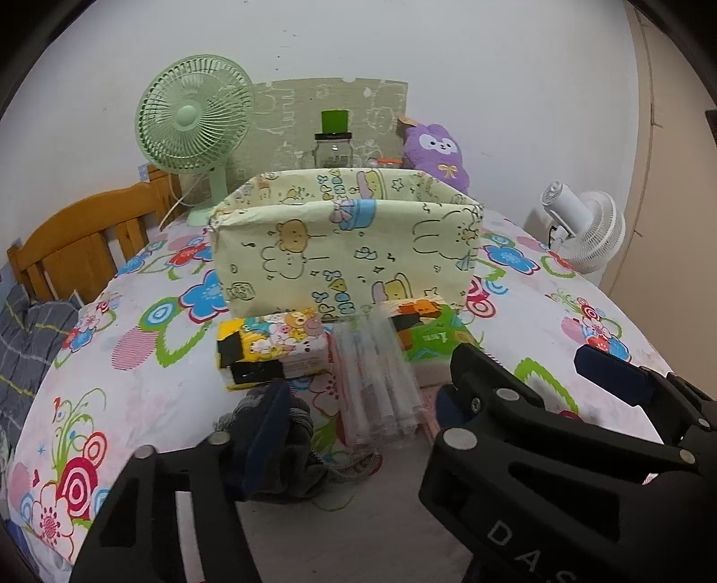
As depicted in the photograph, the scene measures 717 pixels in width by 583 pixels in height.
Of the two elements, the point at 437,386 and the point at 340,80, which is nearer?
the point at 437,386

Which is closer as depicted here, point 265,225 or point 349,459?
point 349,459

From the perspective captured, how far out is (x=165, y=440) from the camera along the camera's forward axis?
0.424ft

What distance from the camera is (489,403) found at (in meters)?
0.07

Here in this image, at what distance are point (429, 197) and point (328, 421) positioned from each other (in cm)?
22.9

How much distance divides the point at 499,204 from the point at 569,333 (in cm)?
64.5

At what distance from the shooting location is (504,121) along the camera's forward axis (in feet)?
1.81

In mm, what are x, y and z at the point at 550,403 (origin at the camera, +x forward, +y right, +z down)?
(155, 134, 64)

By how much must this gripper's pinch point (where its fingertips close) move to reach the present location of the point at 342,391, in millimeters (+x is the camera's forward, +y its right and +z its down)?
(31, -11, 12)

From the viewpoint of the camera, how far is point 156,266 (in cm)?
31.3

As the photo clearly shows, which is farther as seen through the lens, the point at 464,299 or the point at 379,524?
the point at 464,299

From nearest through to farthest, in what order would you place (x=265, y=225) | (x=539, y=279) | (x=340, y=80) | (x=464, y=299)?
(x=265, y=225), (x=464, y=299), (x=539, y=279), (x=340, y=80)

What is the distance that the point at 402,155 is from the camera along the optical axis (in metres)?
0.56

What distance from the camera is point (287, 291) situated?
195mm

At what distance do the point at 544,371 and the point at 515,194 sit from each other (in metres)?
0.74

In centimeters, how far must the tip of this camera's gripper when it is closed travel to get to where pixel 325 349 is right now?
4.5

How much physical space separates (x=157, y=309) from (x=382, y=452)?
0.26 meters

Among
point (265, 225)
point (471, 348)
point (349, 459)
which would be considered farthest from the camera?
point (265, 225)

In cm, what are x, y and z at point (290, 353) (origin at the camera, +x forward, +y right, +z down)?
(16.2, -4.3, 2.4)

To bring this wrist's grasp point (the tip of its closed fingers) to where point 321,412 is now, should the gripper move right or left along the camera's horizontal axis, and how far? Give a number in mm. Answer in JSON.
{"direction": "left", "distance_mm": 24}

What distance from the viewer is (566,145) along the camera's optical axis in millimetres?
594

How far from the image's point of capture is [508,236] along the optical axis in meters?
0.40

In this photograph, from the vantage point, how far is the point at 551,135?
0.58 meters

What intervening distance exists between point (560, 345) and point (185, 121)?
21.91 inches

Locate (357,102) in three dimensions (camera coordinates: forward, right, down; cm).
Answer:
(50.0, -0.9, -48.4)

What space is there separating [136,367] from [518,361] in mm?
314

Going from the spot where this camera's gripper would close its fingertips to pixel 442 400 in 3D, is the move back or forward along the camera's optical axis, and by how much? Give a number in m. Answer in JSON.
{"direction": "back", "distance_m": 0.027}
